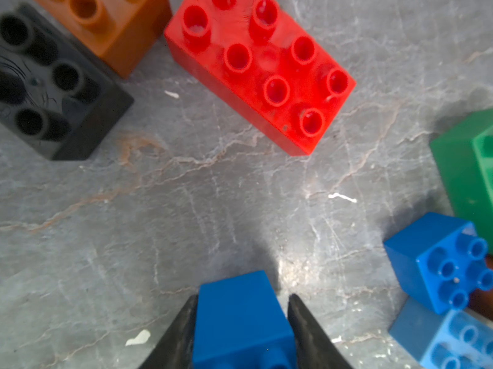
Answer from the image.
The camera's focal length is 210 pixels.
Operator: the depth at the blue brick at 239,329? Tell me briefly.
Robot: Seen from the camera, the blue brick at 239,329 lies at a depth of 2.7 inches.
